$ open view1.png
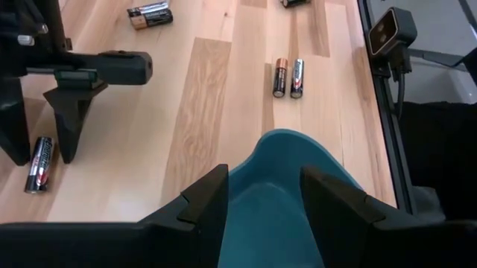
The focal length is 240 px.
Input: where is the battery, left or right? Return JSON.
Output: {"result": "left"}
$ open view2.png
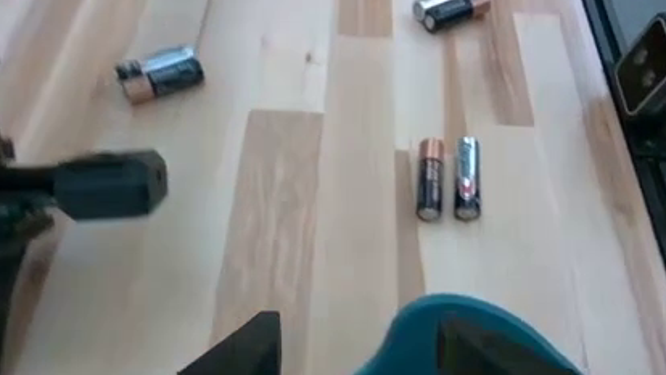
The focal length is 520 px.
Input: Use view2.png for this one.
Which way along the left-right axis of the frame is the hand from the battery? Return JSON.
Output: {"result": "left"}
